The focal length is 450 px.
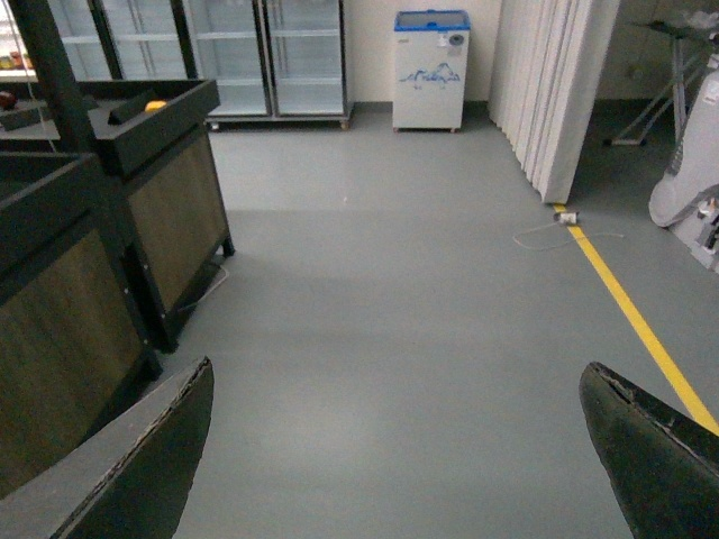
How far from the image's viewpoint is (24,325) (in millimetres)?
875

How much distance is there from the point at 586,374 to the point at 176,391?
86 millimetres

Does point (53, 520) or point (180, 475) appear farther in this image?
point (180, 475)

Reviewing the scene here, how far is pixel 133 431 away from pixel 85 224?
45.17 inches

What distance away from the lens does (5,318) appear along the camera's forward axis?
839 mm

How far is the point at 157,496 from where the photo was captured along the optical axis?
3.04 inches

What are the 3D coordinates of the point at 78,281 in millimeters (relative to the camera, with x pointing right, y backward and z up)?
(-642, -1011, -15)

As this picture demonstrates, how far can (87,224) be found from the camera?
1.038 meters

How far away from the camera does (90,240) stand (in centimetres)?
105.1

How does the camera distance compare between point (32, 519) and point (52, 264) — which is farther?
point (52, 264)

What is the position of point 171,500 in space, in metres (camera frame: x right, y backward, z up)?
(-0.035, -0.082, -0.042)

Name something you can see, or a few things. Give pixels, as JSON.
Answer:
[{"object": "white freezer", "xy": [427, 56]}]

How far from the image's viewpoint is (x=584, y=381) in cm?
10.1

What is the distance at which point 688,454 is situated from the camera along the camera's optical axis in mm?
71

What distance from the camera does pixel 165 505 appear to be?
0.262 ft

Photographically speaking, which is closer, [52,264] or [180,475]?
[180,475]
